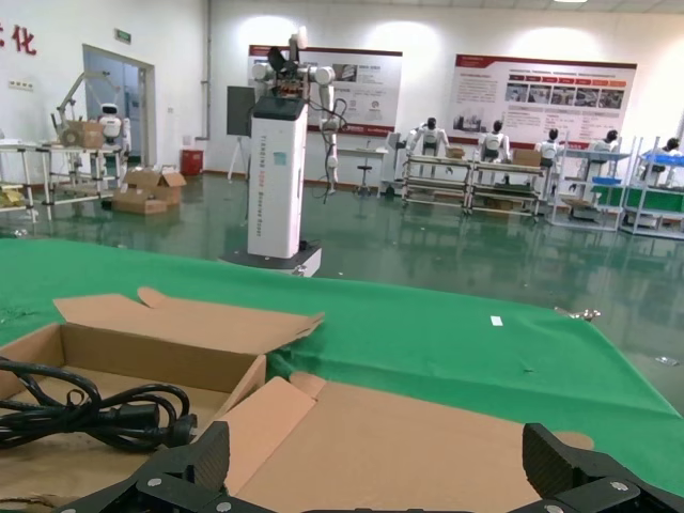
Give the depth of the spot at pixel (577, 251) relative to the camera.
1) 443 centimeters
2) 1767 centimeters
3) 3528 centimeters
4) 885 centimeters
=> 1) 443 centimeters
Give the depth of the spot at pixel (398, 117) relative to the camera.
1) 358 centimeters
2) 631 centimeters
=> 2) 631 centimeters
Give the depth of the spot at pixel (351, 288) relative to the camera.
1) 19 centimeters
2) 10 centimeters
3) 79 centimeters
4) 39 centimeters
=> 3) 79 centimeters
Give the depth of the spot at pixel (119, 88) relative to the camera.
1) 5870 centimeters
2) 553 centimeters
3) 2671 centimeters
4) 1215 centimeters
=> 2) 553 centimeters
